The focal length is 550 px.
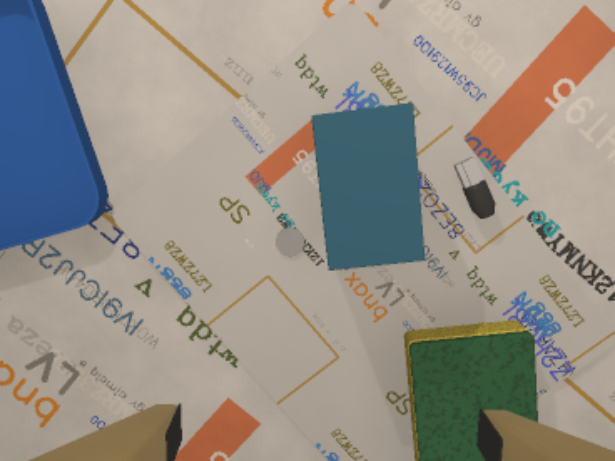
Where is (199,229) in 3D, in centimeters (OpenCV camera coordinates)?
(-6.9, -0.1, 34.8)

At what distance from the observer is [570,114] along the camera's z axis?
33.8 cm

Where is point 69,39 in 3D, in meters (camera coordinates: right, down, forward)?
(-0.146, -0.117, 0.331)

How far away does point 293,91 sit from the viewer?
13.11 inches

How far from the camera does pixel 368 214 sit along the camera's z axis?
27.7 cm

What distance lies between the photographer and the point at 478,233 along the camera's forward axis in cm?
34.8

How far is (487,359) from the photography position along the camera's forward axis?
1.097 ft

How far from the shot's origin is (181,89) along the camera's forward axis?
0.336 meters

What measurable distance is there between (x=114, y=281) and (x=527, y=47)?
29.6 centimetres

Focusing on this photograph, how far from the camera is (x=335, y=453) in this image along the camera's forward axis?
14.78 inches

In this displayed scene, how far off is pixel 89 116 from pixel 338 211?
0.578 ft

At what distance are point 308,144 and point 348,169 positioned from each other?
7.3 centimetres

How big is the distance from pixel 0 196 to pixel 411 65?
0.272m

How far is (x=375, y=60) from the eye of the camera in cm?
33.0
